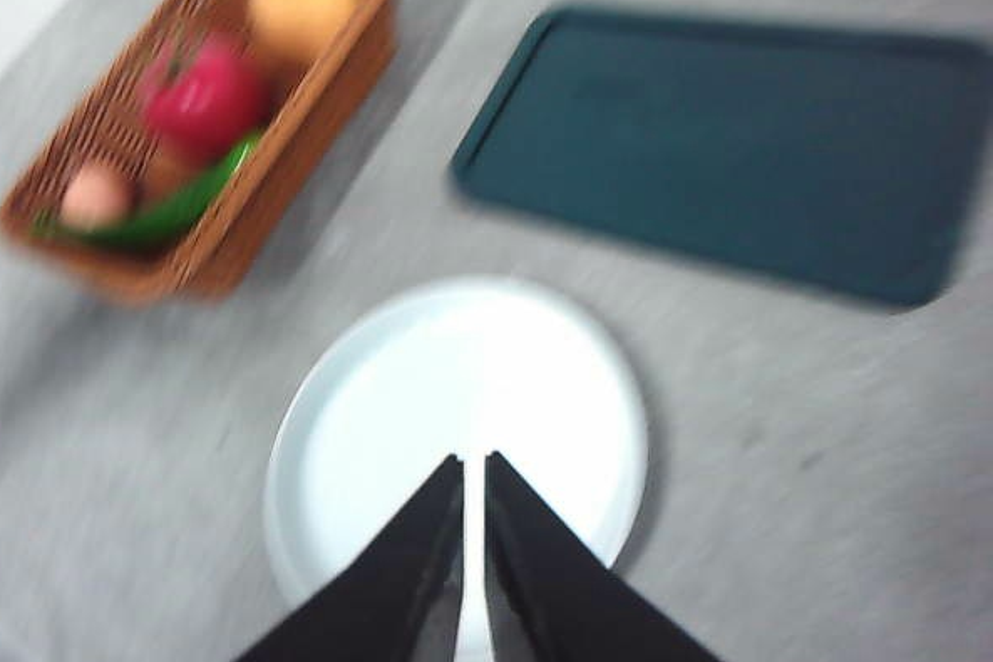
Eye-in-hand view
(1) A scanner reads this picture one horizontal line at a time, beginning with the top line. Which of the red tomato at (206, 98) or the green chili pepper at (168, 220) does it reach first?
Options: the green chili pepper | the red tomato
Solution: the red tomato
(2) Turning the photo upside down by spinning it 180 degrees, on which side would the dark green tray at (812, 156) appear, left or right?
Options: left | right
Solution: left
